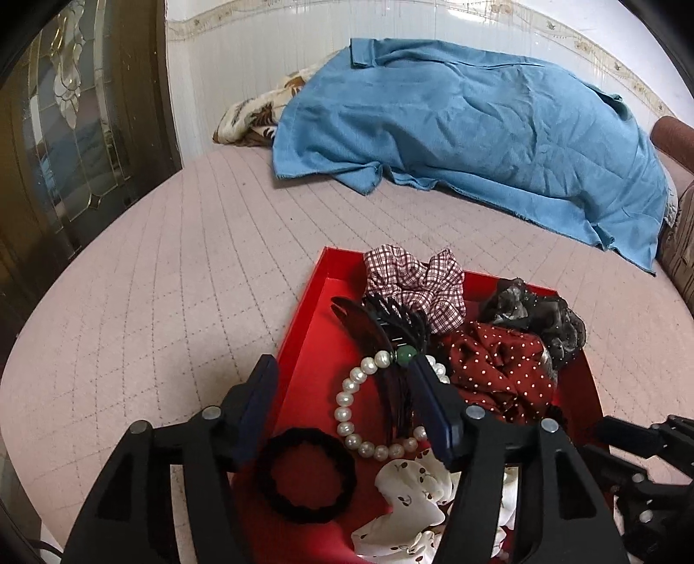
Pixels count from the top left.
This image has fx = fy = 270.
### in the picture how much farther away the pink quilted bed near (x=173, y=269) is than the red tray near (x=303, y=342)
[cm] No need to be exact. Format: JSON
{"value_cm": 7}

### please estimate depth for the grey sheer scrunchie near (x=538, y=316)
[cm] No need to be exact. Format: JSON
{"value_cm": 16}

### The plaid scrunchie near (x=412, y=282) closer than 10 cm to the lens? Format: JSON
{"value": false}

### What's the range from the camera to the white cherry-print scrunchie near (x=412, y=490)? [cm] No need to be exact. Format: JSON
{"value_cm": 9}

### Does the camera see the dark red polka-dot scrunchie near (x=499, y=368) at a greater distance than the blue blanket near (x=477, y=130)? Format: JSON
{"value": false}

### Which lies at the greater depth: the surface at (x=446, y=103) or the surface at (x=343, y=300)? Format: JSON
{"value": "surface at (x=446, y=103)"}

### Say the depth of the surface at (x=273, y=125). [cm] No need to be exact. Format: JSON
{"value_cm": 48}

